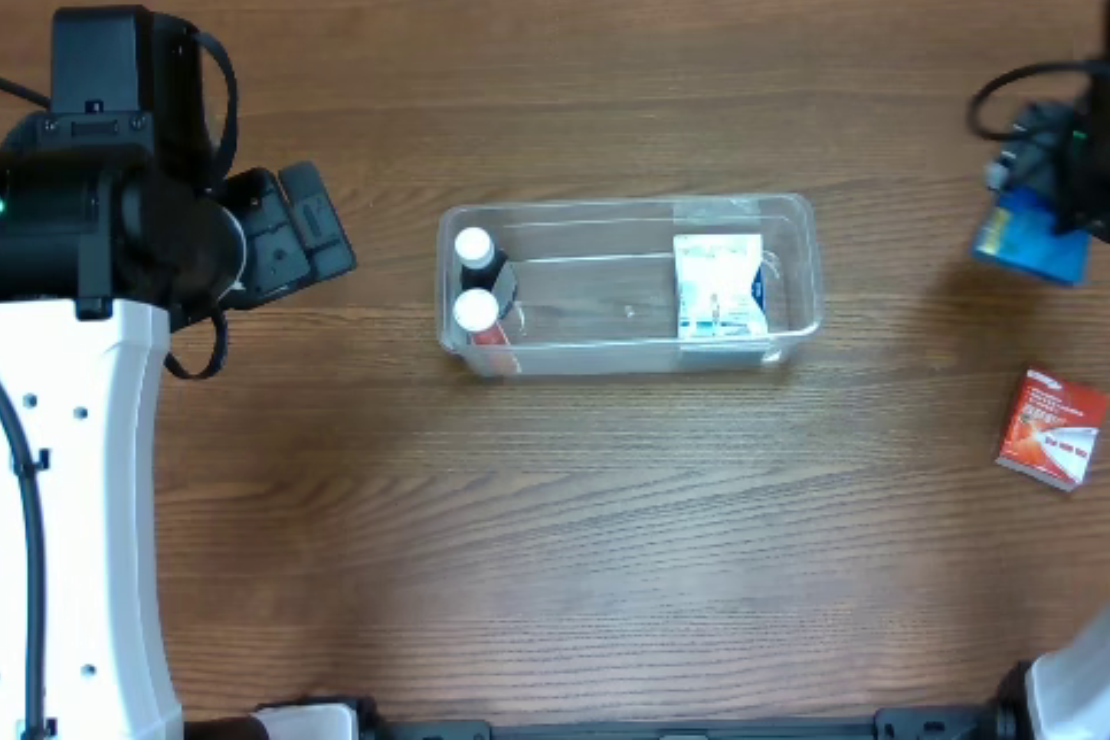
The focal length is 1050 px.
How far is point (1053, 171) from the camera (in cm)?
72.5
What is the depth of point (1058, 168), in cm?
71.7
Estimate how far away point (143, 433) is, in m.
0.416
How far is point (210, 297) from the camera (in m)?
0.535
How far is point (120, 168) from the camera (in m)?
0.396
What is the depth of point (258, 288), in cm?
57.0
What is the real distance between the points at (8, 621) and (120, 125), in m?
0.205
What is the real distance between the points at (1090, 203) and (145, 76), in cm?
58.2
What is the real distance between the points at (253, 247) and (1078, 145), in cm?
51.5
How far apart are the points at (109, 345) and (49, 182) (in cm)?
6.5
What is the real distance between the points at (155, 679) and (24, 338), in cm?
13.8
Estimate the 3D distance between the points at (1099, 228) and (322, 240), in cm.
51.9
